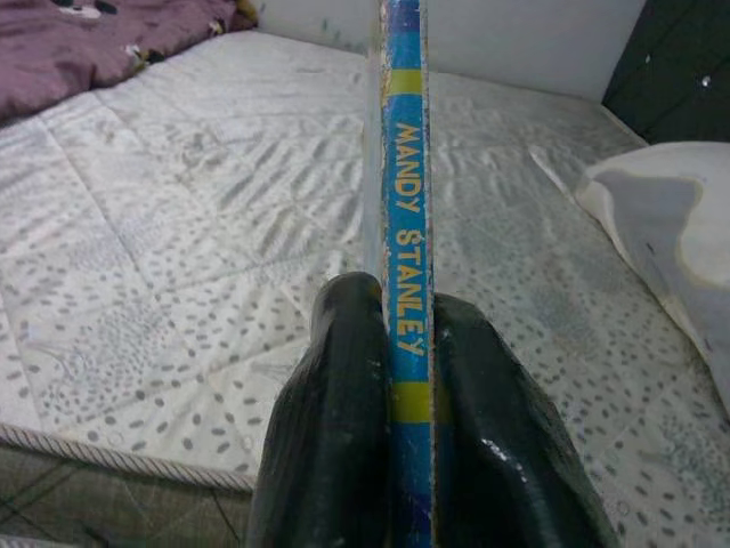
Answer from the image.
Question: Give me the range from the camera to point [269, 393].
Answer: Around 340 mm

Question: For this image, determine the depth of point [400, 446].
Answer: Around 65 mm

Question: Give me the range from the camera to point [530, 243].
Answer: Around 604 mm

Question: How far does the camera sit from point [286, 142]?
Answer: Around 728 mm

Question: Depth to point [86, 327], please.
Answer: Around 362 mm

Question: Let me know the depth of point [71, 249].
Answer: Around 435 mm

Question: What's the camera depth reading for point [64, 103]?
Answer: Around 709 mm

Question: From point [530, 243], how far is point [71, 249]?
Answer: Around 521 mm

